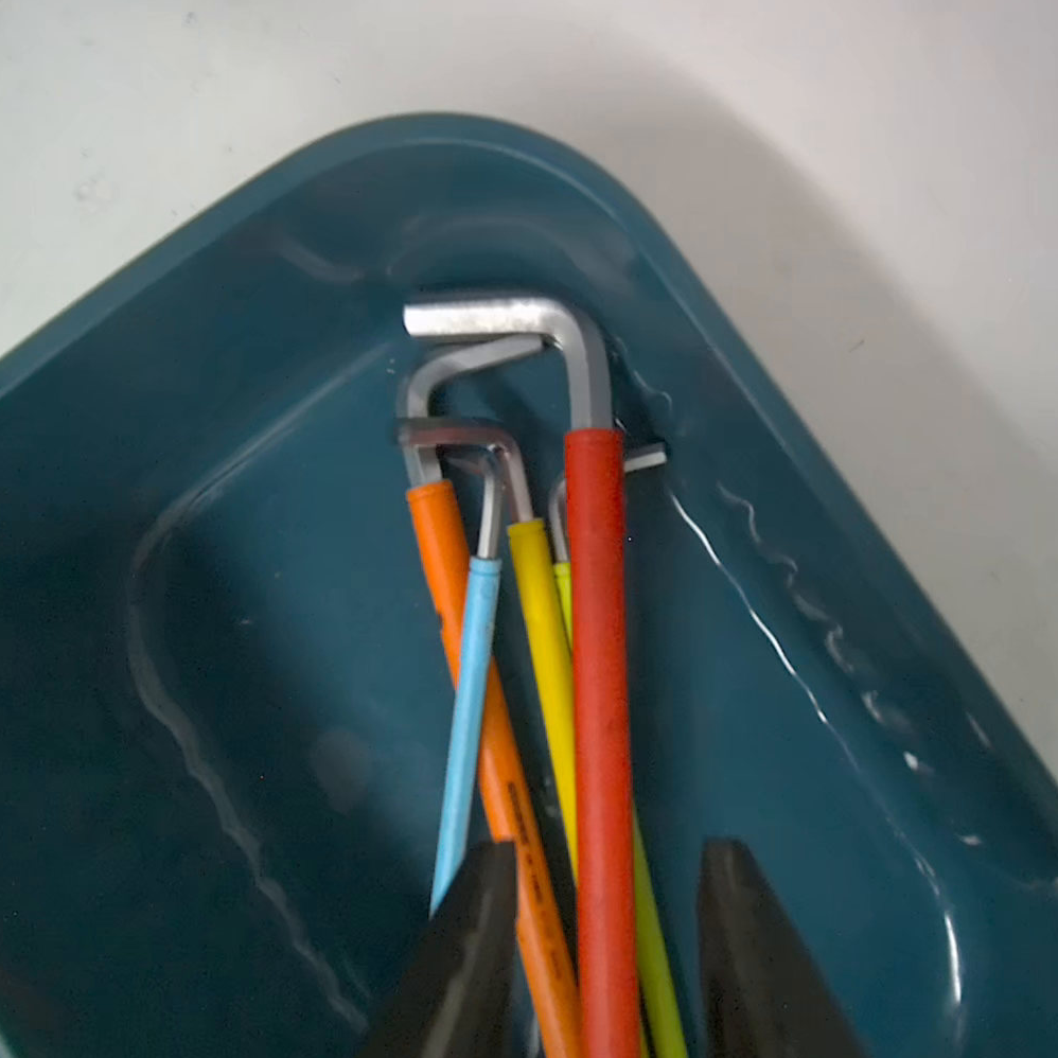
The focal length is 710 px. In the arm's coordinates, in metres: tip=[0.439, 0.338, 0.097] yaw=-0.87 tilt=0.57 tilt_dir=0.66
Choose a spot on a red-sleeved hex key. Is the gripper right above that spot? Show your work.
Red-sleeved hex key: at (601, 669)
Going straight down, the gripper lands at: (588, 758)
Offset right in the picture ≈ 0.003 m
Offset up in the picture ≈ 0.017 m
Picture right, in the arm's axes = (cos(yaw), sin(yaw)) = (cos(-0.87), sin(-0.87)) = (0.645, -0.764)
Picture up, in the arm's axes = (-sin(yaw), cos(yaw)) = (0.764, 0.645)
Move = offset right × picture right + offset up × picture up = 0.003 × (0.645, -0.764) + 0.017 × (0.764, 0.645) = (0.015, 0.009) m
Goal = tip + move = (0.439, 0.338) + (0.015, 0.009) = (0.454, 0.347) m
Length of the move = √(0.015² + 0.009²) = 0.017 m
Lined up (within 0.02 m)? 0.017 < 0.02, so yes
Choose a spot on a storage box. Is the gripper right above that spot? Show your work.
Storage box: at (11, 615)
Going straight down, the gripper lands at: (588, 758)
Offset right in the picture ≈ -0.117 m
Offset up in the picture ≈ 0.028 m
Picture right, in the arm's axes = (cos(yaw), sin(yaw)) = (cos(-0.87), sin(-0.87)) = (0.645, -0.764)
Picture up, in the arm's axes = (-sin(yaw), cos(yaw)) = (0.764, 0.645)
Move = offset right × picture right + offset up × picture up = -0.117 × (0.645, -0.764) + 0.028 × (0.764, 0.645) = (-0.054, 0.107) m
Goal = tip + move = (0.439, 0.338) + (-0.054, 0.107) = (0.385, 0.445) m
Length of the move = √((-0.054)² + 0.107²) = 0.120 m
Lined up (within 0.02 m)? 0.120 ≥ 0.02, so no
